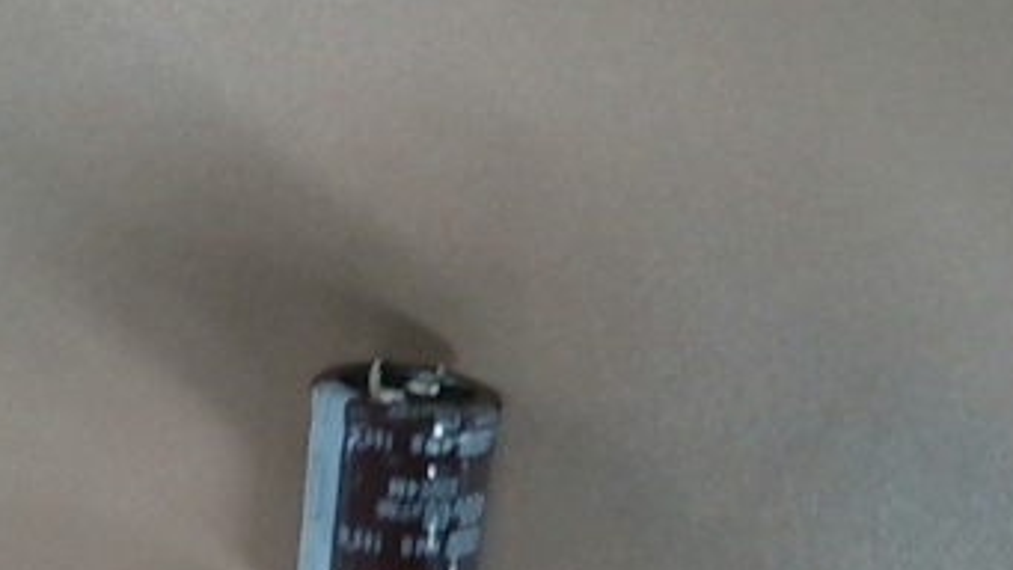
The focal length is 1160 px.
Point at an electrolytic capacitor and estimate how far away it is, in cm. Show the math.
Location: (399, 523)
Endpoints: (302, 519), (479, 536)
Apparent size = √((479 - 302)² + (536 - 519)²) = 178 px
Actual size ≈ 2.8 cm
Depth = focal length · actual size / apparent size = 1160 · 2.8 / 178 = 18.2 cm
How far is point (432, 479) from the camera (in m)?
0.17
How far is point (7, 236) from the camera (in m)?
0.19
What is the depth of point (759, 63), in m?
0.18
